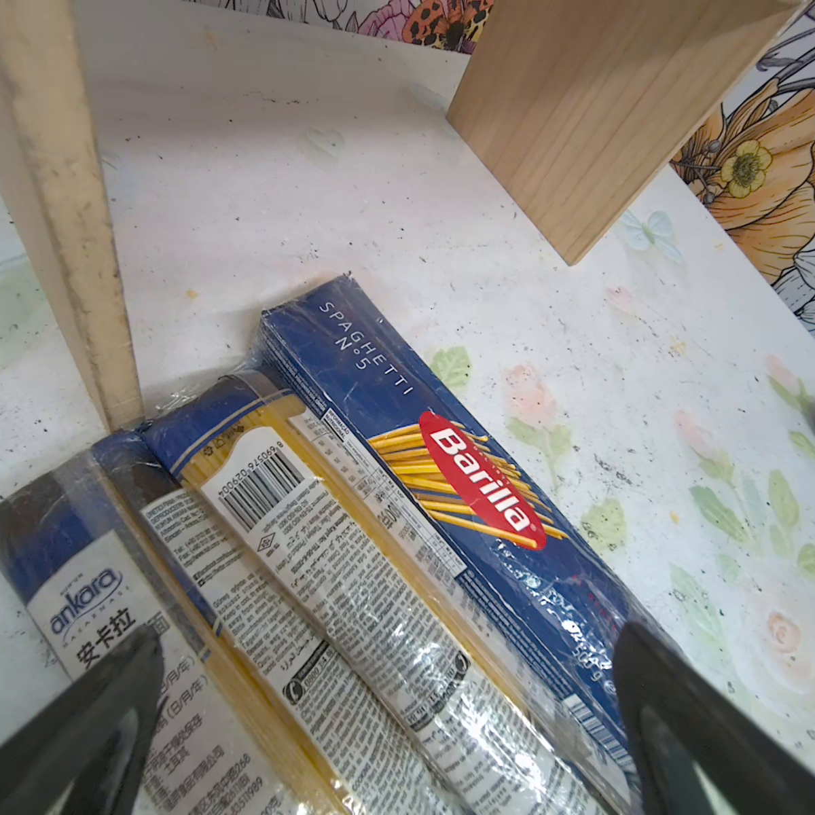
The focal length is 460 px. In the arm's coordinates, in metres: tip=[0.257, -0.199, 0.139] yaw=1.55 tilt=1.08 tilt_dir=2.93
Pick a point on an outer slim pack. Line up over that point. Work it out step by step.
Outer slim pack: pixel (477, 521)
Going straight down, the gripper lands at: (302, 684)
Error right in the picture ≈ 0.076 m
Error up in the picture ≈ 0.063 m
Picture right, in the arm's axes = (cos(yaw), sin(yaw)) = (cos(1.55), sin(1.55)) = (0.021, 1.000)
Picture up, in the arm's axes = (-sin(yaw), cos(yaw)) = (-1.000, 0.021)
Move = error right × picture right + error up × picture up = 0.076 × (0.021, 1.000) + 0.063 × (-1.000, 0.021) = (-0.061, 0.077) m
Goal = tip + move = (0.257, -0.199) + (-0.061, 0.077) = (0.196, -0.122) m
Distance to move = √((-0.061)² + 0.077²) = 0.098 m
Lined up to begin with (within 0.02 m)? 0.098 ≥ 0.02, so no
